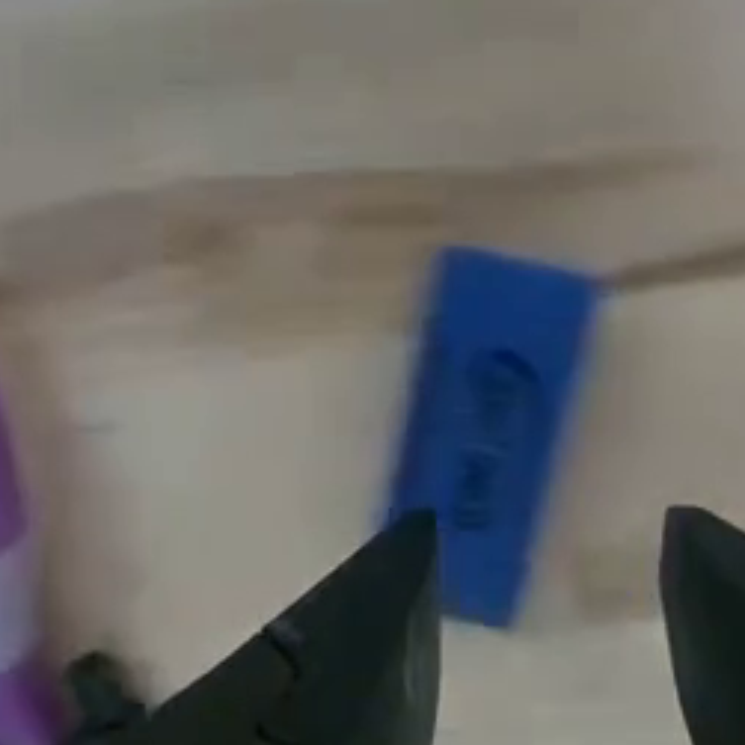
- Width across the small blue flat block at <497, 431>, please. Answer in centimetres.
- Probably around 2.0 centimeters.
- The small blue flat block at <497, 431> is how far from the camera, in centimetres?
- The camera is 12.4 centimeters from the small blue flat block at <497, 431>.
- Please tell me how long the small blue flat block at <497, 431> is. Answer in centimetres.
- It's about 4.8 centimeters long.
